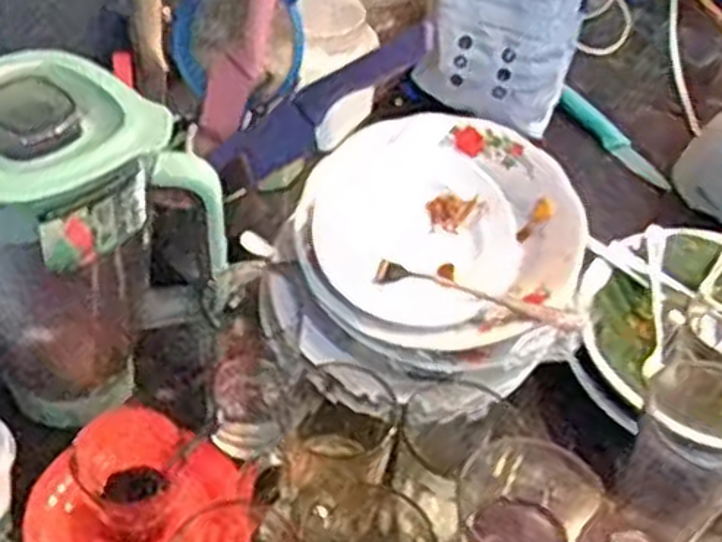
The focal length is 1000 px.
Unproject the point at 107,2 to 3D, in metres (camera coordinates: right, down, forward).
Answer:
(-0.186, -0.198, 0.739)

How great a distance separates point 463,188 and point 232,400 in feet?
0.785

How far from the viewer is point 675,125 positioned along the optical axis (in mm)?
1117

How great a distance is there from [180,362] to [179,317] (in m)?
0.057

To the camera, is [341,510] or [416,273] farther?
[416,273]

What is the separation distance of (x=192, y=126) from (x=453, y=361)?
302 millimetres

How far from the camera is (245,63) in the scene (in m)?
0.808

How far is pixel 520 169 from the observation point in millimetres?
796

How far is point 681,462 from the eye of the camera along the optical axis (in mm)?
729

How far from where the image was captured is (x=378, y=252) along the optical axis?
0.742 m

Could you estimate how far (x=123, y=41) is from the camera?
0.761 metres

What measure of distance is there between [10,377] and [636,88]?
0.752 m

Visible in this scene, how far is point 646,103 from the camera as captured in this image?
3.711ft

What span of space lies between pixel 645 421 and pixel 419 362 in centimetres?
17.9

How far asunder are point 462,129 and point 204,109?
0.211 m

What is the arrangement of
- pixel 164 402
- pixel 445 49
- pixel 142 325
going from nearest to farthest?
pixel 142 325, pixel 164 402, pixel 445 49

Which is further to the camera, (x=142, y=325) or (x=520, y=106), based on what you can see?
(x=520, y=106)

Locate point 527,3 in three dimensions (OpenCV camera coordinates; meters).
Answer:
(0.158, -0.254, 0.965)

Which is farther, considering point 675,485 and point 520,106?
point 520,106

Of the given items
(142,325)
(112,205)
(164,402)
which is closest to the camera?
(112,205)

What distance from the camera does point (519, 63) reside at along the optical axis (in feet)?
3.223

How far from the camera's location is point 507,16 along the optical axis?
97.3cm

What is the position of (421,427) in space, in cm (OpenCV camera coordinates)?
(4.3, 11.2, 72.2)
